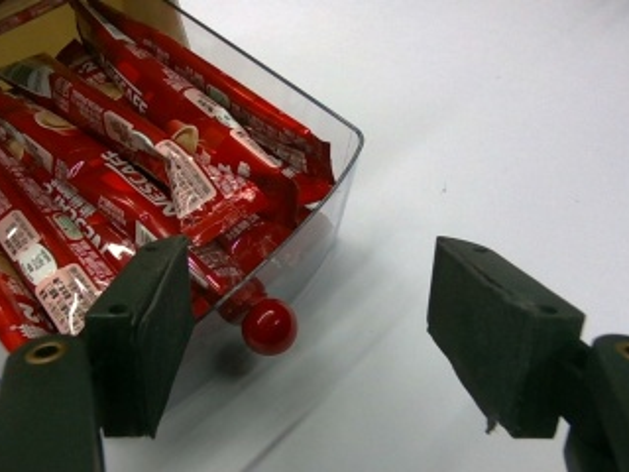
Question: How far is the surface at (x=348, y=382) from me, looking through this camera?
[A] 6.9cm
[B] 15.0cm
[C] 32.7cm
Answer: B

Question: Along the viewing direction, how far away is the surface at (x=215, y=429)?
[A] 14.2cm
[B] 7.1cm
Answer: A

Question: Camera-to-surface at (x=191, y=113) range?
[A] 24.5cm
[B] 9.1cm
[C] 40.3cm
[D] 14.9cm
Answer: D

Question: Roughly how far is the surface at (x=376, y=85) from the surface at (x=179, y=32) in the actual scene?
[A] 13.1cm
[B] 23.3cm
[C] 41.7cm
Answer: A

Question: For my depth test, please say which of the surface at (x=179, y=32) and the surface at (x=376, y=85) is the farther object.
[A] the surface at (x=376, y=85)
[B] the surface at (x=179, y=32)
Answer: A

Question: Give me the depth of the surface at (x=107, y=233).
[A] 6.8cm
[B] 4.8cm
[C] 13.4cm
[D] 9.5cm
Answer: C

Question: What's the z-distance of the surface at (x=376, y=282) from the camera?
[A] 17.5cm
[B] 31.0cm
[C] 9.8cm
[D] 5.5cm
Answer: A

Question: How far is the surface at (x=376, y=282) from the surface at (x=348, y=382)?
[A] 29.8cm
[B] 15.6cm
[C] 4.3cm
[D] 8.2cm
Answer: C

